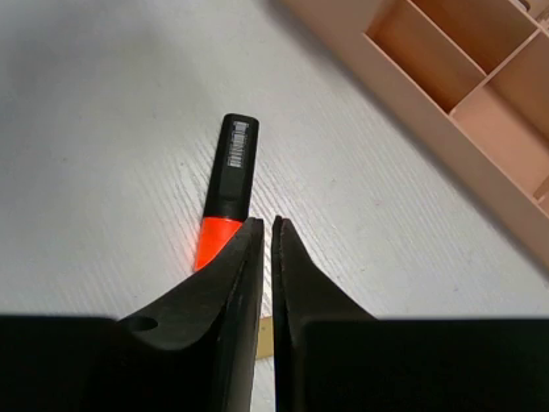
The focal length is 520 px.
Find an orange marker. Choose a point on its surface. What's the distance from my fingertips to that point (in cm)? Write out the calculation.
Where the fingertips would meet: pixel (268, 231), depth: about 14.9 cm
Orange marker: pixel (232, 175), depth: about 32.3 cm
Forward = object depth - fingertip depth = 32.3 - 14.9 = 17.4 cm
Right of the fingertips: about -3.0 cm
Down from the fingertips: about -1.5 cm
Straight-line distance = sqrt(forward^2 + right^2 + down^2) = sqrt(17.4^2 + (-3.0)^2 + (-1.5)^2) = 17.7 cm
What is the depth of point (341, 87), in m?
0.38
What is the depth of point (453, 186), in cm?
36.7
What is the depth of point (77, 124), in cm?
32.8
